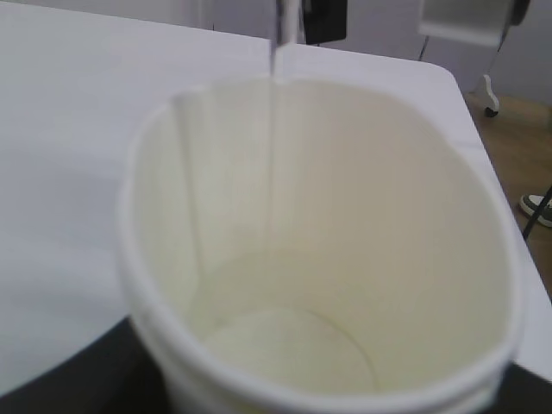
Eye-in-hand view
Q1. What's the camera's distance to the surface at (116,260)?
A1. 22.8 centimetres

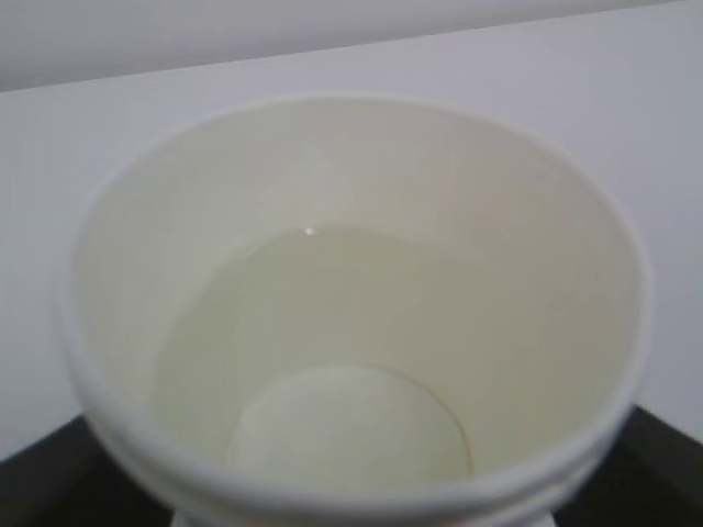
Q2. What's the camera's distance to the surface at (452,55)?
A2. 33.9 centimetres

